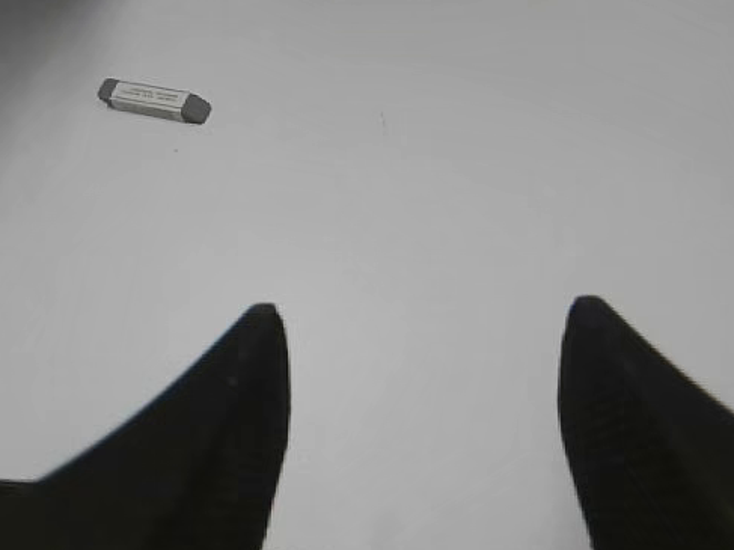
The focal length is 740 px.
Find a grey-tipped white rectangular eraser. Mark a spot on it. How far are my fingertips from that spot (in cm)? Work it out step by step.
Where the fingertips would meet: at (426, 359), depth ≈ 12.1 cm
Grey-tipped white rectangular eraser: at (175, 104), depth ≈ 43.8 cm
Forward = object depth − fingertip depth = 43.8 − 12.1 = 31.7 cm
Right of the fingertips ≈ -15.1 cm
Down from the fingertips ≈ -8.4 cm
Straight-line distance = √(forward² + right² + down²) = √(31.7² + (-15.1)² + (-8.4)²) = 36.1 cm
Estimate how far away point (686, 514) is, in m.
0.072
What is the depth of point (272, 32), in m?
0.479
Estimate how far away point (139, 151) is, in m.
0.433
